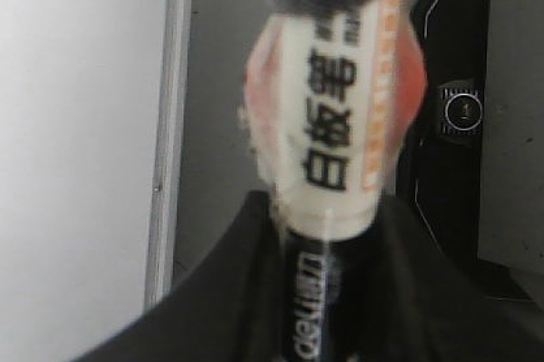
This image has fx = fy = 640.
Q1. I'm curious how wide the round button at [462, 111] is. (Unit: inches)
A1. 1.9 in, roughly.

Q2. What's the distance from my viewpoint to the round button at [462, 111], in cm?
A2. 84.4 cm or so.

